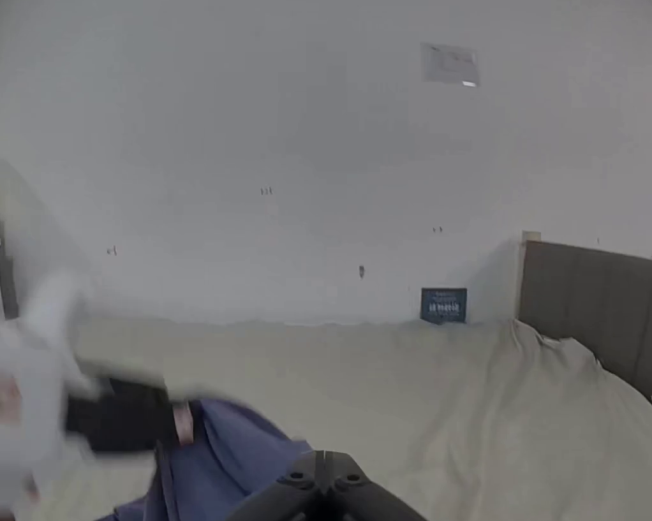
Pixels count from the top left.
Give me the depth of pixel (x=622, y=133). In cm, please.

118.5

How far does pixel (x=200, y=161) lie from the point of view of this shot? In cm, please.

125.6

how far pixel (x=421, y=368) from pixel (x=622, y=133)
In cm, please.

140.9

Estimate depth: pixel (x=421, y=368). In cm, please.

80.6

Range to pixel (x=184, y=329)? In cm, please.

109.7

